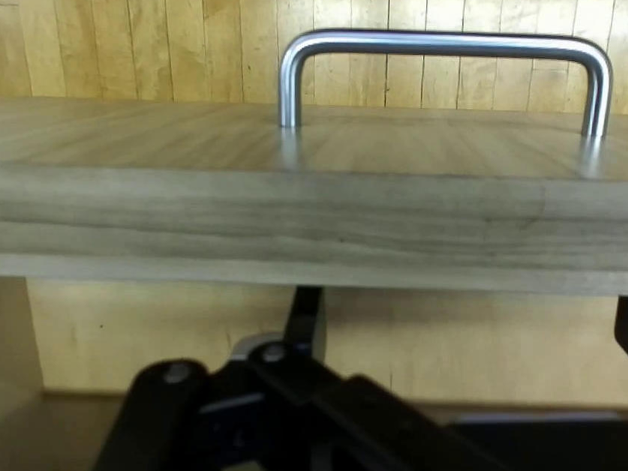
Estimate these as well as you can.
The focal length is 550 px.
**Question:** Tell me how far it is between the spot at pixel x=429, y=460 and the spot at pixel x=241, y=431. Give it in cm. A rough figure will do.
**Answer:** The distance is about 5 cm.

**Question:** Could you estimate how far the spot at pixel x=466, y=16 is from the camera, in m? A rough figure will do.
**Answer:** Looks like 0.85 m.

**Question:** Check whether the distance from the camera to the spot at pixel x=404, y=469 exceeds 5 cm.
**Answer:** yes

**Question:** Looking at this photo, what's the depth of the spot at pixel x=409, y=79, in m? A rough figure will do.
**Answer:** Maybe 0.89 m.

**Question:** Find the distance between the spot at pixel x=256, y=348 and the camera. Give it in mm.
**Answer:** Approximately 117 mm.

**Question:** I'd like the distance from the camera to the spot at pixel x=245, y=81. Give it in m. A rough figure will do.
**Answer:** It's about 0.90 m away.

